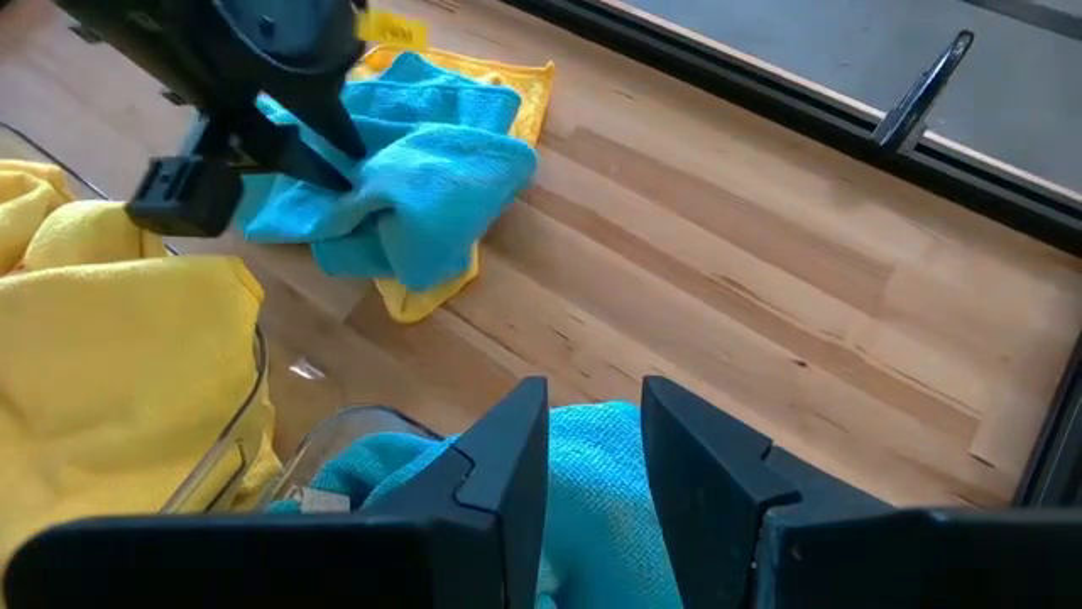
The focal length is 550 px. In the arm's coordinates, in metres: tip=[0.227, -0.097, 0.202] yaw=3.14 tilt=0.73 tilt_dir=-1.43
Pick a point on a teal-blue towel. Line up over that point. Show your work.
Teal-blue towel: at (431, 188)
Where the gripper would land: (617, 472)
Offset right in the picture ≈ -0.097 m
Offset up in the picture ≈ 0.147 m
Picture right, in the arm's axes = (cos(yaw), sin(yaw)) = (cos(3.14), sin(3.14)) = (-1.000, 0.002)
Picture up, in the arm's axes = (-sin(yaw), cos(yaw)) = (-0.002, -1.000)
Move = offset right × picture right + offset up × picture up = -0.097 × (-1.000, 0.002) + 0.147 × (-0.002, -1.000) = (0.097, -0.147) m
Goal = tip + move = (0.227, -0.097) + (0.097, -0.147) = (0.324, -0.244) m
Distance to move = √(0.097² + (-0.147)²) = 0.176 m
Lined up before moving (within 0.02 m)? 0.176 ≥ 0.02, so no
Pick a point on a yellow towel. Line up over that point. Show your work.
Yellow towel: at (533, 98)
Where the gripper would land: (617, 472)
Offset right in the picture ≈ -0.050 m
Offset up in the picture ≈ 0.256 m
Picture right, in the arm's axes = (cos(yaw), sin(yaw)) = (cos(3.14), sin(3.14)) = (-1.000, 0.002)
Picture up, in the arm's axes = (-sin(yaw), cos(yaw)) = (-0.002, -1.000)
Move = offset right × picture right + offset up × picture up = -0.050 × (-1.000, 0.002) + 0.256 × (-0.002, -1.000) = (0.049, -0.256) m
Goal = tip + move = (0.227, -0.097) + (0.049, -0.256) = (0.276, -0.353) m
Distance to move = √(0.049² + (-0.256)²) = 0.261 m
Lined up before moving (within 0.02 m)? 0.261 ≥ 0.02, so no
